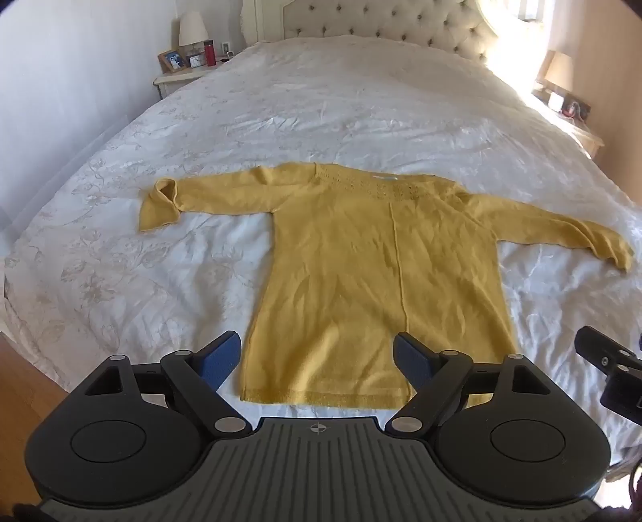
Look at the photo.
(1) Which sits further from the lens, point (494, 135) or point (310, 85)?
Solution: point (310, 85)
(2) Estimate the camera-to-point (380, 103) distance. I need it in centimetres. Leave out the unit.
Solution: 81.2
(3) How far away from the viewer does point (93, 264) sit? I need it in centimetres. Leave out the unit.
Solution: 42.8
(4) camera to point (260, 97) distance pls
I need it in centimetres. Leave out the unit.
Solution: 84.7
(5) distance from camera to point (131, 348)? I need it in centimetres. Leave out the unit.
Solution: 35.0
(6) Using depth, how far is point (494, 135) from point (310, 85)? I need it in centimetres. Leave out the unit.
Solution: 63.6
